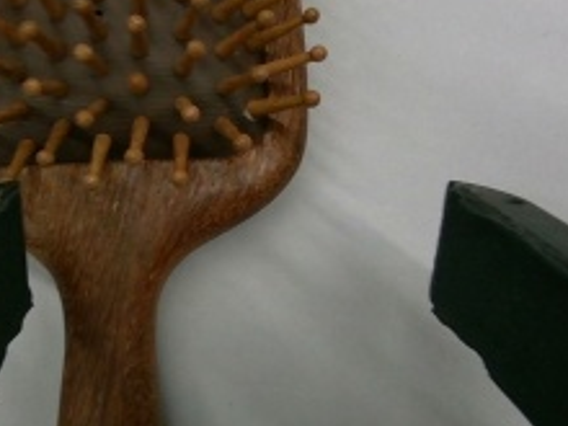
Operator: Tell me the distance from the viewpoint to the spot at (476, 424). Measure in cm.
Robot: 12.6 cm
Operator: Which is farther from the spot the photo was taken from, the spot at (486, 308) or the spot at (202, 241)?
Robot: the spot at (202, 241)
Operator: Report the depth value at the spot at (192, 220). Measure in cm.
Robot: 11.0 cm
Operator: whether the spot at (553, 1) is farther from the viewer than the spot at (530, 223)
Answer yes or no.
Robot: yes
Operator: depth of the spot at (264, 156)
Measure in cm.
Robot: 11.3 cm
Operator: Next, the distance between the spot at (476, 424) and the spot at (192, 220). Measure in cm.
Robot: 7.2 cm
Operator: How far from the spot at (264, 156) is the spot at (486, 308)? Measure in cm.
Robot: 4.8 cm
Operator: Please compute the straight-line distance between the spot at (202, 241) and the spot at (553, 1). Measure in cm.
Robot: 10.7 cm
